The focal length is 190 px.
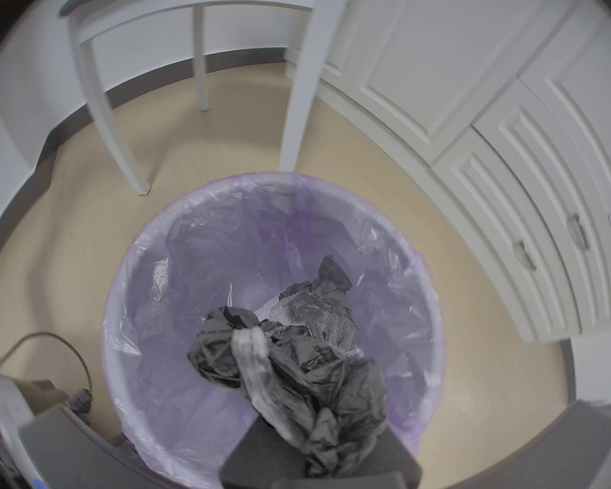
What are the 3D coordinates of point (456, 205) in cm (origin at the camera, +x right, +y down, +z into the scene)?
(47.9, -13.4, 49.2)

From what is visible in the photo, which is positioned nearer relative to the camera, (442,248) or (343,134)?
(442,248)

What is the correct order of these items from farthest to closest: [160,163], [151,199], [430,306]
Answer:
[160,163] → [151,199] → [430,306]

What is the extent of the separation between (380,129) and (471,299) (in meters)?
0.627

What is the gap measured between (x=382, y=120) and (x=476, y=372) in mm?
826

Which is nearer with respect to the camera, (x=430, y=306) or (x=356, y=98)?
(x=430, y=306)

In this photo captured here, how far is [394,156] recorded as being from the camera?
592 millimetres

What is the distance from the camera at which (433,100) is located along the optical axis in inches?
14.96

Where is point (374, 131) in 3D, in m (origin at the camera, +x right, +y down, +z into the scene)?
(0.240, -0.409, 0.599)

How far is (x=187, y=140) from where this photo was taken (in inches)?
17.84

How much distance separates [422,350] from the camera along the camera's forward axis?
0.113m

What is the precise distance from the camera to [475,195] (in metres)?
0.421

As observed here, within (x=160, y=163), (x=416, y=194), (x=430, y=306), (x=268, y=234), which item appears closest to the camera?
(x=430, y=306)

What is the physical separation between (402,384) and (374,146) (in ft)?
2.304

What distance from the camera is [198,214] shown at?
0.400 ft

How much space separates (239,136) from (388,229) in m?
0.525

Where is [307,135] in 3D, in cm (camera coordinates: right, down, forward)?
(0.5, -34.6, 55.6)

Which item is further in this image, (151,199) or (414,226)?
(414,226)

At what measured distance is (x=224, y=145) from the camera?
466 mm

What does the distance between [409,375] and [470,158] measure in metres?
0.574

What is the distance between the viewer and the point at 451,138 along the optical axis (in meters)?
0.401

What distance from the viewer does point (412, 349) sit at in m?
0.118

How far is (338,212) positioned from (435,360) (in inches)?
5.35
